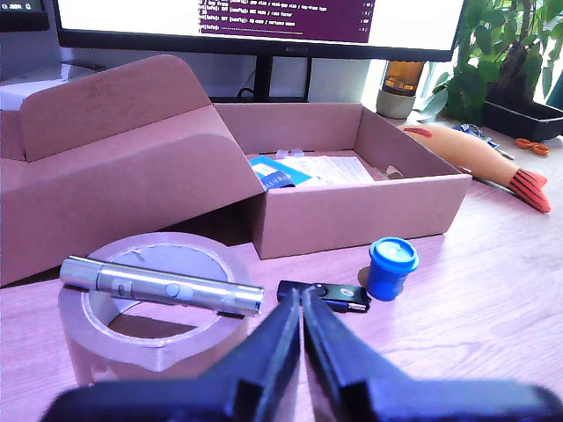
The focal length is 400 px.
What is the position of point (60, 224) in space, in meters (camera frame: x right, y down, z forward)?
(-0.152, 0.004, 0.263)

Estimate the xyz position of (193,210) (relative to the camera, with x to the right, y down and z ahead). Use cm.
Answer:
(-7.2, -0.6, 29.3)

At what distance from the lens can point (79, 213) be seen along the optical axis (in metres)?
0.263

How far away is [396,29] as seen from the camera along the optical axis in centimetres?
57.1

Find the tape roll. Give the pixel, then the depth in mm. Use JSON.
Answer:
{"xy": [92, 338], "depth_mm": 196}

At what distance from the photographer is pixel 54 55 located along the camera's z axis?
50.7 centimetres

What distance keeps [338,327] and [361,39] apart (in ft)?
1.769

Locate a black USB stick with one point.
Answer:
(325, 296)

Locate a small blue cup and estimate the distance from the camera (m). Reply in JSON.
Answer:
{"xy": [391, 266], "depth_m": 0.294}

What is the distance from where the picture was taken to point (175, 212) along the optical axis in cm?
28.9

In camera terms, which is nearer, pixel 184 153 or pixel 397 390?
pixel 397 390

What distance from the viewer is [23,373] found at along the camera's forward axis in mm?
229

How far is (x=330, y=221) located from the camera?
34.1 cm

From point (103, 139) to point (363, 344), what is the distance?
0.419 m

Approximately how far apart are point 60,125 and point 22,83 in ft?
0.238

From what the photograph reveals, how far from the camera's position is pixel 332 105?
0.506 metres

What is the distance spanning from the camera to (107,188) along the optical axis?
25.9 cm

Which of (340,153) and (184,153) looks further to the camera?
(340,153)

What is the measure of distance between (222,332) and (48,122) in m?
0.325

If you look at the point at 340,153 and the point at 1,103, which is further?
the point at 340,153
